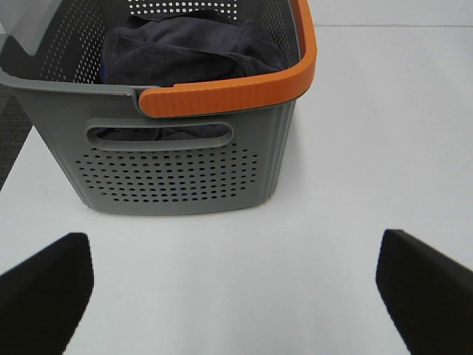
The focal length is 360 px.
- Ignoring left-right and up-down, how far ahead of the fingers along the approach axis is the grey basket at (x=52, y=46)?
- 12.2 inches
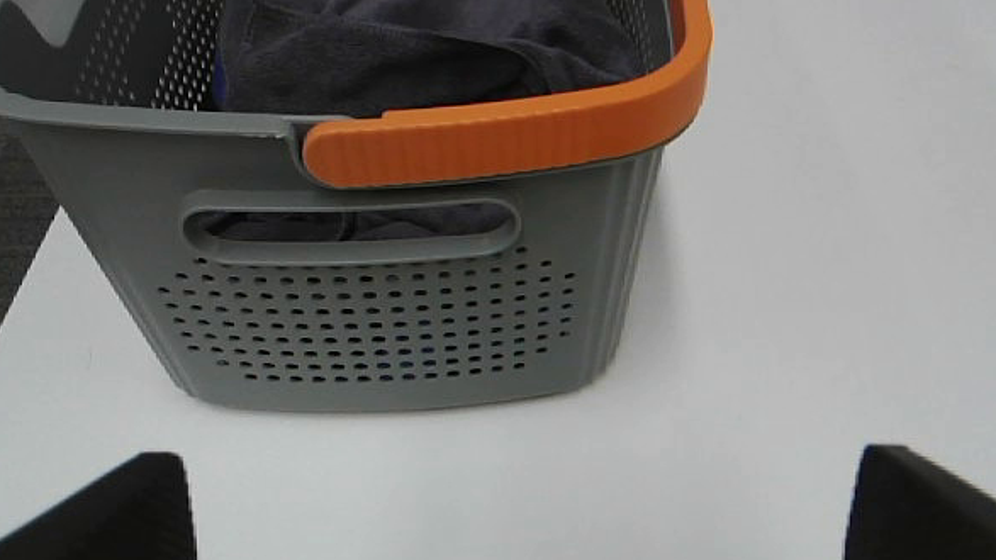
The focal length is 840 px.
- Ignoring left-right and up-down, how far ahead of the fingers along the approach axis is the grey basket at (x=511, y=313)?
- 8.8 inches
